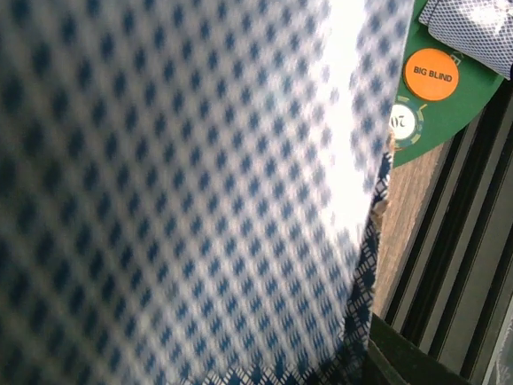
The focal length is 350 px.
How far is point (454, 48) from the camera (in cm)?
30.1
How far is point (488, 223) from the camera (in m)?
0.30
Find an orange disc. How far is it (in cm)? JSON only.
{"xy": [431, 74], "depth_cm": 30.7}
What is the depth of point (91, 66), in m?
0.04
